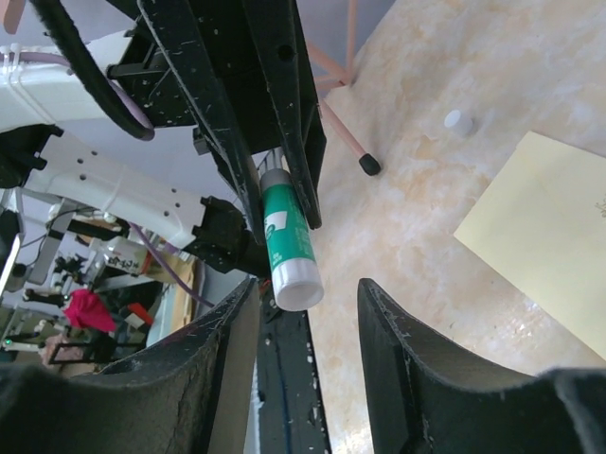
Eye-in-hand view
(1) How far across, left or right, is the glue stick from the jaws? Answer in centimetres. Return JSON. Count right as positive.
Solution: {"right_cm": -0.6}
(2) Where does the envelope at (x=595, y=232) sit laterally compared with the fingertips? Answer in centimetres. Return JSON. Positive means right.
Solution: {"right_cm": 18.9}
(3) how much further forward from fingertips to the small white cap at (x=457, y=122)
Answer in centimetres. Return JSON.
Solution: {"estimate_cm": 25.6}
